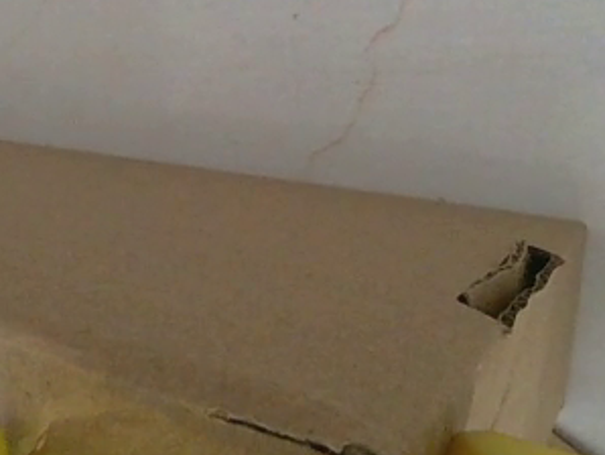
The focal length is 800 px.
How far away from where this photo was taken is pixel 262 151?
0.245 m

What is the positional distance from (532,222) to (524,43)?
0.047 m

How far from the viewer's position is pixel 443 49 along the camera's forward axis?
21.9 centimetres

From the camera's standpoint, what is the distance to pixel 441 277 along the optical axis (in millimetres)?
135

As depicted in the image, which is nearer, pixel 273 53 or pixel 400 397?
pixel 400 397

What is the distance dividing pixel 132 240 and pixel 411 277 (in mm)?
46

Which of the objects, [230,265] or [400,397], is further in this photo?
[230,265]

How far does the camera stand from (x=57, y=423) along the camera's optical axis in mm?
86

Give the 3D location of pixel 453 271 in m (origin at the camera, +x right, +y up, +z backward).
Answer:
(0.025, -0.007, -0.139)

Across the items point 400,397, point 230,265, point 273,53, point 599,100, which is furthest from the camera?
point 273,53

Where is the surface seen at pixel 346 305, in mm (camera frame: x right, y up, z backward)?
(6, -11, -113)

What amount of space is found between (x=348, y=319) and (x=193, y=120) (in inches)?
6.24

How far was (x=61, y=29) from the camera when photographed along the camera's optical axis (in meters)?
0.270

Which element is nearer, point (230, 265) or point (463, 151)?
point (230, 265)

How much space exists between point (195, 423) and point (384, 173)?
0.522 feet

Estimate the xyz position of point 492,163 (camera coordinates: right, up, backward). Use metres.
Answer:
(0.050, 0.017, -0.218)

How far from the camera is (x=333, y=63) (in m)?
0.232

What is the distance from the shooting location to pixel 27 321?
91 millimetres

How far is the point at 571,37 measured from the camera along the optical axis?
8.10 inches

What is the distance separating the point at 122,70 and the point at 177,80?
22 millimetres

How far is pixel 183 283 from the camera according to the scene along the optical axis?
0.370 ft

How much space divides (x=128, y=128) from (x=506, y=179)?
12.3cm

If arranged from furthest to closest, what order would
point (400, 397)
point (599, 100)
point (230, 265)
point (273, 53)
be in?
point (273, 53) > point (599, 100) > point (230, 265) > point (400, 397)
